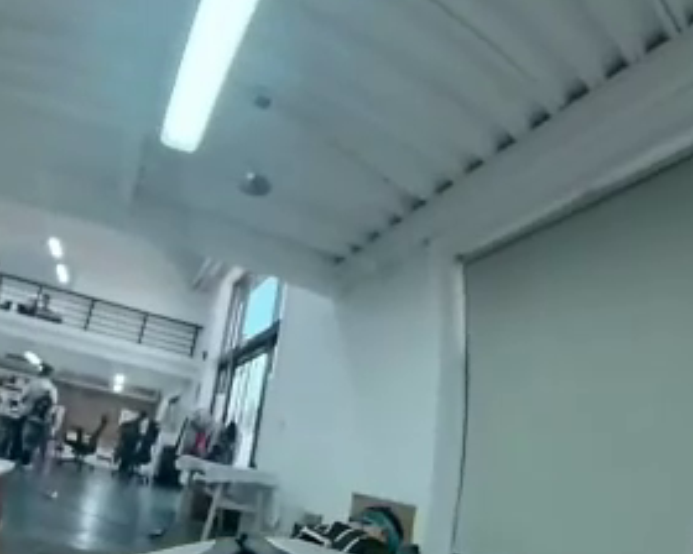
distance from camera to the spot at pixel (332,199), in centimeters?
264.7 centimeters
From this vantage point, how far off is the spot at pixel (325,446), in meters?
2.729 meters
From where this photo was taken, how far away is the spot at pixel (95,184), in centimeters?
233.5 centimeters
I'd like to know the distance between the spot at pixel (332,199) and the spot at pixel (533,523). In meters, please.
2.220 meters
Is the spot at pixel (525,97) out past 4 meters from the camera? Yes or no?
No
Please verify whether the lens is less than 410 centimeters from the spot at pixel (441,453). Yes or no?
Yes
